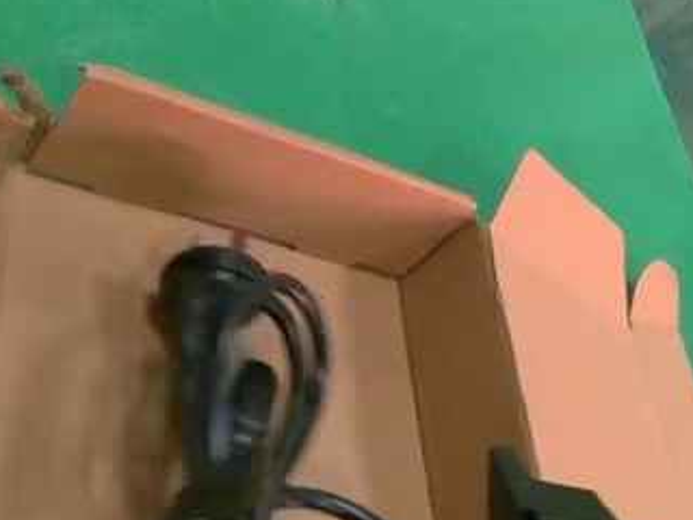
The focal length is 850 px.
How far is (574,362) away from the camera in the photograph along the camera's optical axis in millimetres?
390

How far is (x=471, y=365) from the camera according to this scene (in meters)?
0.348

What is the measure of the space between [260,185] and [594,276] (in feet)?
0.705

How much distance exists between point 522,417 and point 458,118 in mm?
206

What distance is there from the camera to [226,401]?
271 millimetres

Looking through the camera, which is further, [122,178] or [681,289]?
[681,289]

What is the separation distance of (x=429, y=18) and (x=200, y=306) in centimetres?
29.6

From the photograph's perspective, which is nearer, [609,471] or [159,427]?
[159,427]

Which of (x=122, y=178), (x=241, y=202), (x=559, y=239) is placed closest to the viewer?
(x=122, y=178)

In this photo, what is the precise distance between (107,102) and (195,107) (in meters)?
0.029

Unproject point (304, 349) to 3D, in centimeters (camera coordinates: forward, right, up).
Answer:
(30.6, -1.5, -3.1)

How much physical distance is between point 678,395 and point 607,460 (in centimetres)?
13.0

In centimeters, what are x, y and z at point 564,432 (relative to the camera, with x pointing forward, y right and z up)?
(34.9, 8.6, -6.8)

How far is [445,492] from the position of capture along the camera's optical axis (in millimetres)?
343

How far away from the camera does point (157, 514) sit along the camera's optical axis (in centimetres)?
27.3

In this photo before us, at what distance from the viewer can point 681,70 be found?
3.043 metres

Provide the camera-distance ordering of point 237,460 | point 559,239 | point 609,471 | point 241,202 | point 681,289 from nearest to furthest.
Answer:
point 237,460 < point 241,202 < point 609,471 < point 559,239 < point 681,289

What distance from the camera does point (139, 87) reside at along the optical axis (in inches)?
10.45

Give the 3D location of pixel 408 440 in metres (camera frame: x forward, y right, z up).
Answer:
(0.352, 0.025, -0.072)

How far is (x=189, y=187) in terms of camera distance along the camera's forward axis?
31.0 cm

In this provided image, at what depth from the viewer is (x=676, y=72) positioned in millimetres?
3017

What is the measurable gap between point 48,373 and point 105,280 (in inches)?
1.54

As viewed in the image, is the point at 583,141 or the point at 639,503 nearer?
the point at 639,503
